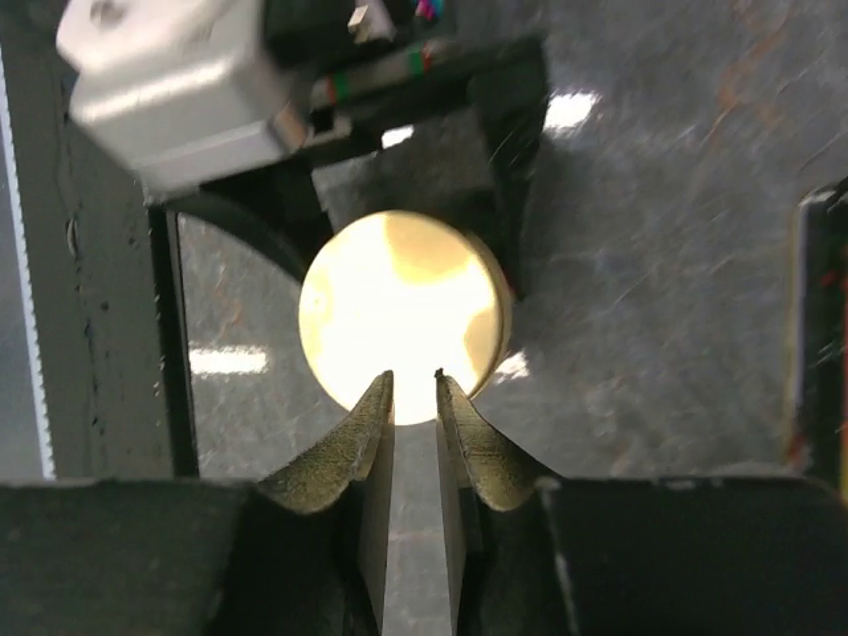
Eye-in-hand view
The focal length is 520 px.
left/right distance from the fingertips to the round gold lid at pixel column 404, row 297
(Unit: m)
left by 0.004
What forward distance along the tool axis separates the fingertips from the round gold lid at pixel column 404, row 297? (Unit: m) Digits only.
0.051
